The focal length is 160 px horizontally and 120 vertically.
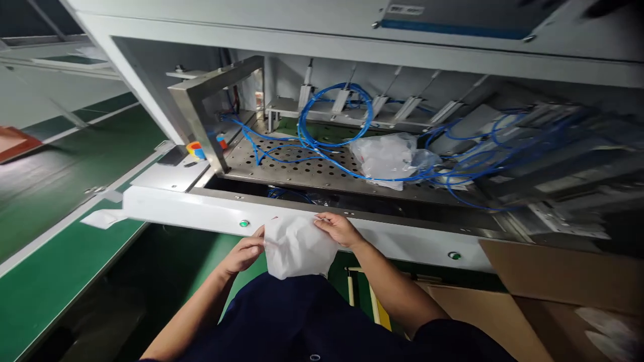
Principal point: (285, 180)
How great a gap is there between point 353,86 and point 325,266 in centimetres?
80.6

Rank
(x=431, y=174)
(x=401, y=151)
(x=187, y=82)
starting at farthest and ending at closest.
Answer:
(x=401, y=151), (x=431, y=174), (x=187, y=82)

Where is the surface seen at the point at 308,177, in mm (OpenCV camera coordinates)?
(91, -14, 635)

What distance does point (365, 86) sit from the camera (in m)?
0.763

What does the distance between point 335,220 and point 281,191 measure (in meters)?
0.616

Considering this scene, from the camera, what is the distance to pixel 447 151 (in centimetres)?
64.0

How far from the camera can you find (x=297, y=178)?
0.629 meters

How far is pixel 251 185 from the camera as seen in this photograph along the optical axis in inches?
39.43

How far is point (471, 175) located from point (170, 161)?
1193 millimetres

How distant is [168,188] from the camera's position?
0.596m

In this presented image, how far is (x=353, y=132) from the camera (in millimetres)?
894

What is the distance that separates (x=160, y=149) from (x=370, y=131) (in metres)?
1.288

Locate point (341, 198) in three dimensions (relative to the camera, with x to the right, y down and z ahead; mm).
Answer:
(335, 149, 951)

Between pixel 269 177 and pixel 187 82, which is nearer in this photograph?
pixel 187 82

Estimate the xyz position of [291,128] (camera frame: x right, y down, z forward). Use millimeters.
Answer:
(27, -355, 822)

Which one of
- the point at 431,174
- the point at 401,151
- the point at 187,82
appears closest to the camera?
the point at 187,82

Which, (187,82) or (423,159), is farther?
(423,159)

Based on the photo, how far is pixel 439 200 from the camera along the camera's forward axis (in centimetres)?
60.0

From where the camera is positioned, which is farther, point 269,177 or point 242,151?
point 242,151

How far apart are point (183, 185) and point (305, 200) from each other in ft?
2.119

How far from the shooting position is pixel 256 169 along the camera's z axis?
64.7 cm

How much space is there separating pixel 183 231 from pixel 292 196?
0.943 m

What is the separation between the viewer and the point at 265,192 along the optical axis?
1.046 meters
